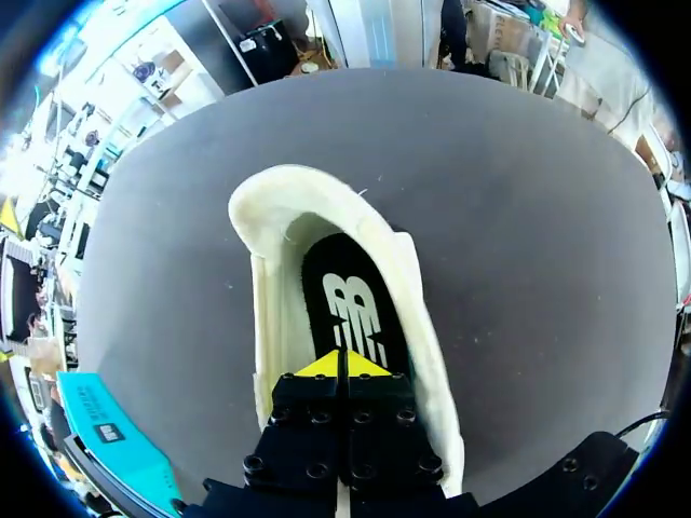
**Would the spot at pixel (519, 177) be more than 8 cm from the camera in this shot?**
yes

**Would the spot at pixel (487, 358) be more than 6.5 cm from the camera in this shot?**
yes

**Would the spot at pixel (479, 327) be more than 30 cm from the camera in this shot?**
no

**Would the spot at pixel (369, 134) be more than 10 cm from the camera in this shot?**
yes

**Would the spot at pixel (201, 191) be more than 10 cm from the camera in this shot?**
yes

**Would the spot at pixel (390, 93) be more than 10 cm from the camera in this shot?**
yes

